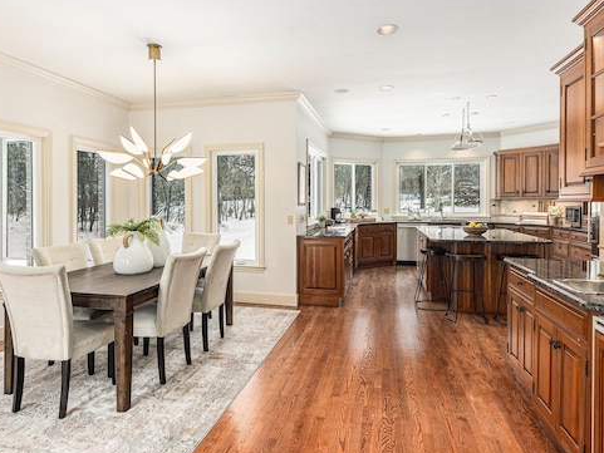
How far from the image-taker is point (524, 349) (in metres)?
2.77

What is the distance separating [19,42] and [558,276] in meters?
4.40

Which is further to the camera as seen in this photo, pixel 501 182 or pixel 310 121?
pixel 501 182

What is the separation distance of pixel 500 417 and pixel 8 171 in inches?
186

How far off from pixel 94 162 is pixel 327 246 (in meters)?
3.16

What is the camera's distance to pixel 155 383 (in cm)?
300

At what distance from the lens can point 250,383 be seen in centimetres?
306

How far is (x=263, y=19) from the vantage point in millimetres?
3013

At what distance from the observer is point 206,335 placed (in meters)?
3.68

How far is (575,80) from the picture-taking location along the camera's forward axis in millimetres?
2829

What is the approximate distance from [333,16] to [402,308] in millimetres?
3543

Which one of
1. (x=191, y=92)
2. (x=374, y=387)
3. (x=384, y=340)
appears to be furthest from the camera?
(x=191, y=92)

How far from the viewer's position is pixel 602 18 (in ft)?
7.57

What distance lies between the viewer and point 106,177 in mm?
5342

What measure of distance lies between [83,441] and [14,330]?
83 centimetres

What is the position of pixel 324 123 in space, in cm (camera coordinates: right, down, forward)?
(38, -179, 712)

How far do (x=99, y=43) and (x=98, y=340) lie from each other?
2.46 m

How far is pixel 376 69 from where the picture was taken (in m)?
4.22

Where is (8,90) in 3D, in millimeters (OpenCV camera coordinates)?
(-2823, -1302, 3798)

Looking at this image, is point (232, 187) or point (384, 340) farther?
point (232, 187)

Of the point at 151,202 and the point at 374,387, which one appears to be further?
the point at 151,202

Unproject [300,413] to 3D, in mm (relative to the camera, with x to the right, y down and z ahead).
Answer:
(-12, 1185, 2660)

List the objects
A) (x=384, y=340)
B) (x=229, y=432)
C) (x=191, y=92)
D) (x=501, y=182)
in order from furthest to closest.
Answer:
(x=501, y=182), (x=191, y=92), (x=384, y=340), (x=229, y=432)
